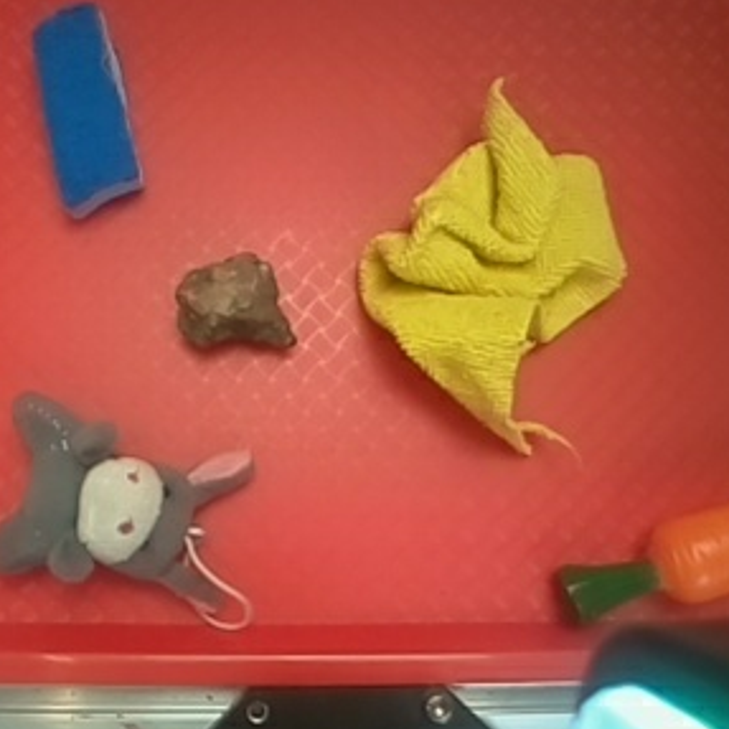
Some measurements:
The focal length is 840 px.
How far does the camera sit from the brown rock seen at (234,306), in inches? about 11.7 inches
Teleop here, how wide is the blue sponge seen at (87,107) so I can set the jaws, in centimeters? about 3.1 centimeters
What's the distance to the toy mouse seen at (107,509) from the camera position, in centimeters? about 27.9 centimeters
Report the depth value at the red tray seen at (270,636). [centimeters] about 29.5 centimeters
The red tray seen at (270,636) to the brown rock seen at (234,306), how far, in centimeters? about 11.7 centimeters
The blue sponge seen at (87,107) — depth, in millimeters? about 310 millimeters
